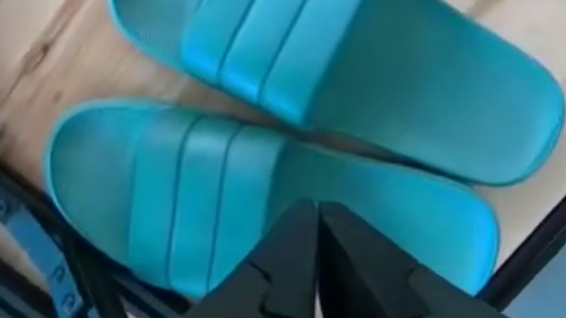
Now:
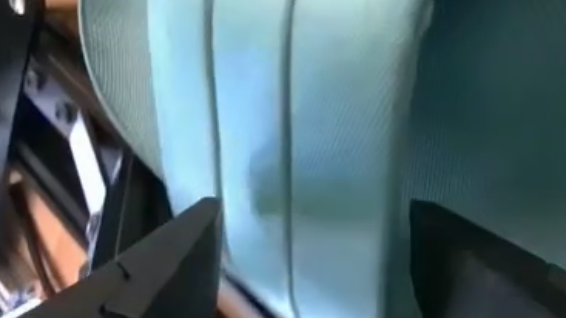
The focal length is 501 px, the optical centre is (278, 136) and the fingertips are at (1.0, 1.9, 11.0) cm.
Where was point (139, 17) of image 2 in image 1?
[101, 153]
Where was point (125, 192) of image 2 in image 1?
[74, 257]
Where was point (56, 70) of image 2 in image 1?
out of view
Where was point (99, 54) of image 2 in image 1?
[62, 173]
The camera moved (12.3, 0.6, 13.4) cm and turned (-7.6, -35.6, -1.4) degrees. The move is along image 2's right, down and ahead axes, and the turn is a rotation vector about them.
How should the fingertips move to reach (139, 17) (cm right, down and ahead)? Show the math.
Same point in image 1: (101, 153)
Lens distortion: small
Without the rotation = (101, 153) rotated by (7.6, 35.6, 1.4) degrees = (424, 84)
Parallax in x = 424 − 139 = 285 px
Pixels from centre = 424 − 278 = 146 px
Depth = (focal length × move right − pixels from centre × move ahead) ÷ parallax = (501 × 12.3 − 146 × 13.4) ÷ 285 = (6162.3 − 1956.4) ÷ 285 = 4205.9 ÷ 285 = 14.8 cm
Right of the camera = (x − centre x) × depth ÷ focal length = (139 − 278) × 14.8 ÷ 501 = -4.1 cm
Down from the camera = (y − centre y) × depth ÷ focal length = (17 − 136) × 14.8 ÷ 501 = -3.5 cm
From the fingertips = (right, down, depth) − fingertips = (-4.1, -3.5, 14.8) − (1.0, 1.9, 11.0) = (-5.1, -5.4, 3.8) cm
Between the fingers? no
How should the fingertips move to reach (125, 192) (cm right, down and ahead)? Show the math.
Same point in image 1: (74, 257)
Lens distortion: small
Without the rotation = (74, 257) rotated by (7.6, 35.6, 1.4) degrees = (397, 181)
Parallax in x = 397 − 125 = 272 px
Pixels from centre = 397 − 278 = 119 px
Depth = (focal length × move right − pixels from centre × move ahead) ÷ parallax = (501 × 12.3 − 119 × 13.4) ÷ 272 = (6162.3 − 1594.6) ÷ 272 = 4567.7 ÷ 272 = 16.8 cm
Right of the camera = (x − centre x) × depth ÷ focal length = (125 − 278) × 16.8 ÷ 501 = -5.1 cm
Down from the camera = (y − centre y) × depth ÷ focal length = (192 − 136) × 16.8 ÷ 501 = 1.9 cm
From the fingertips = (right, down, depth) − fingertips = (-5.1, 1.9, 16.8) − (1.0, 1.9, 11.0) = (-6.1, 0.0, 5.8) cm
Between the fingers? no
